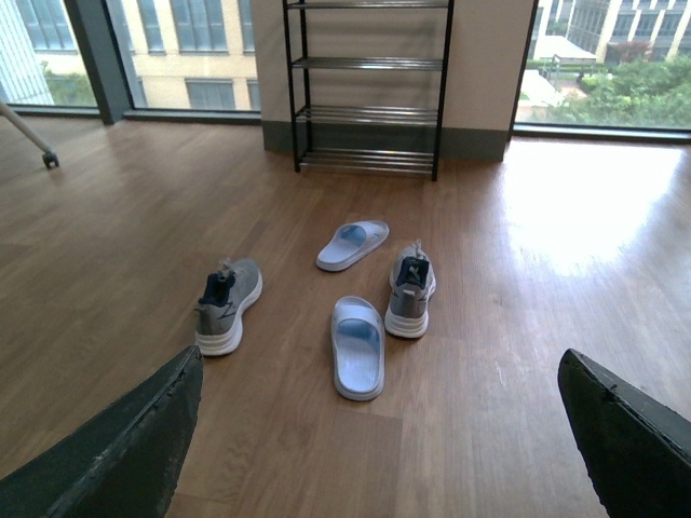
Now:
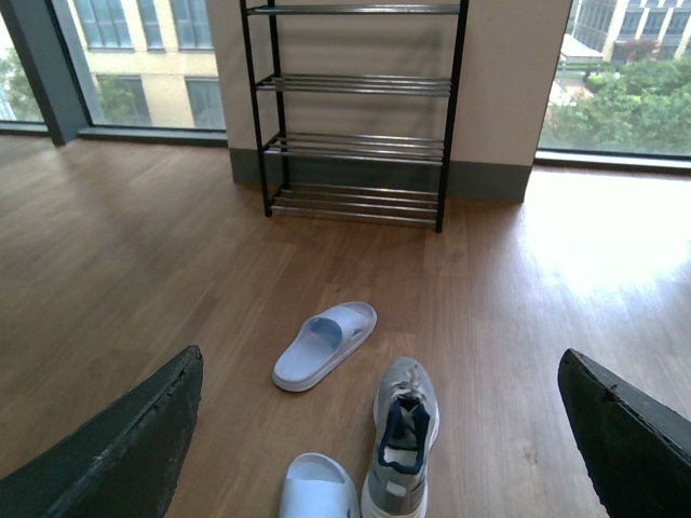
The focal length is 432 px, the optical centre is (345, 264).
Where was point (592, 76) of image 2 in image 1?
[585, 77]
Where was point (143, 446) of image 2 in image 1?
on the gripper
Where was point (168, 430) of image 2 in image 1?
on the gripper
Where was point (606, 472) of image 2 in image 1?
on the gripper
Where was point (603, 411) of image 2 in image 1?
on the gripper
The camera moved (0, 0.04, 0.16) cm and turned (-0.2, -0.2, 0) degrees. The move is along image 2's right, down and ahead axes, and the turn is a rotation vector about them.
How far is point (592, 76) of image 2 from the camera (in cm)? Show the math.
In image 1: (585, 77)
Lens distortion: small
Corrected for the turn = (585, 77) rotated by (0.2, 0.2, 0) degrees = (587, 75)
Disparity in x = 587 - 592 = -5 px, too small to triangulate
Estimated depth ≈ 147.4 cm
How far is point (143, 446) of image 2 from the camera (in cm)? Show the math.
In image 1: it moves with the camera, so can't triangulate
Estimated depth ≈ 7.4 cm
